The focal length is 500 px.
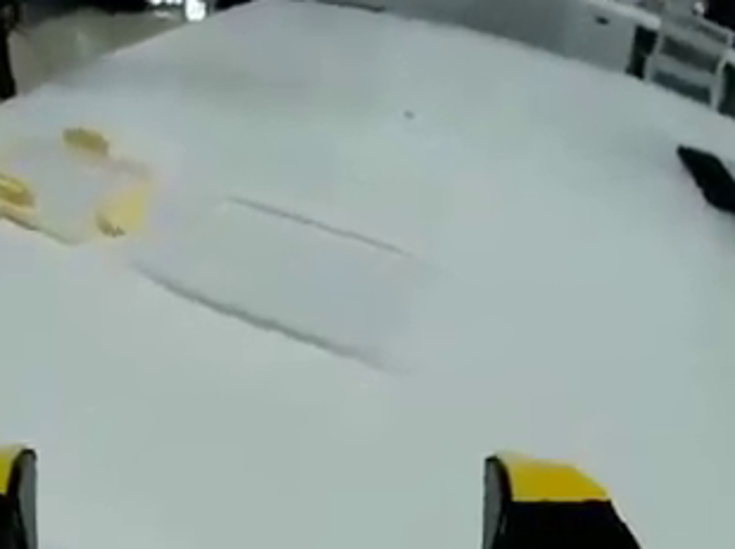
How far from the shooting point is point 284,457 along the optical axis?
0.237 metres

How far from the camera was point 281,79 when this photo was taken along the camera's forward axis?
63.2 cm

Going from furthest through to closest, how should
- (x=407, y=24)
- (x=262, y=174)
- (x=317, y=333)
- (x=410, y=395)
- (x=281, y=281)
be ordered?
(x=407, y=24) > (x=262, y=174) > (x=281, y=281) > (x=317, y=333) > (x=410, y=395)

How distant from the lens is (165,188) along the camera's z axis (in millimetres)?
400

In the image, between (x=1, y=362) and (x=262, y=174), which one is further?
(x=262, y=174)

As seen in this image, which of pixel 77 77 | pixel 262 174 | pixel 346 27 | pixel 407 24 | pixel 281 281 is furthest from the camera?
pixel 407 24

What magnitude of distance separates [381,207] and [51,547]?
34.0cm

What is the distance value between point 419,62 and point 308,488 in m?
0.701

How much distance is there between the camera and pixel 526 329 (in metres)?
0.332

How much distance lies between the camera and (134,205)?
0.374m

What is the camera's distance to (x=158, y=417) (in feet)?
0.786

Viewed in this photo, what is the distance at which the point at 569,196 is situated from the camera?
0.482 metres

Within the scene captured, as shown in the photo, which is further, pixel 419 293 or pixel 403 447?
pixel 419 293

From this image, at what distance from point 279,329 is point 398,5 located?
1052 mm

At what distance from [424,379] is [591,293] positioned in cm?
17.0

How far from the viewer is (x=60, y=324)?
27.1 centimetres

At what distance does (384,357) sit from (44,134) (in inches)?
17.54

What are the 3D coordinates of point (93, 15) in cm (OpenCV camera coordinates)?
(-249.6, -248.8, 382.0)

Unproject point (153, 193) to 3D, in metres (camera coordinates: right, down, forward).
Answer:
(-0.177, -0.067, 0.390)

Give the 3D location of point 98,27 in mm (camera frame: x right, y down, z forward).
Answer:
(-2222, -2143, 3505)

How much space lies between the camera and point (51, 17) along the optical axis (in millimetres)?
3720

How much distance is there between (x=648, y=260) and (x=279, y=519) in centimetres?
38.2

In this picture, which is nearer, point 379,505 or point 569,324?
point 379,505
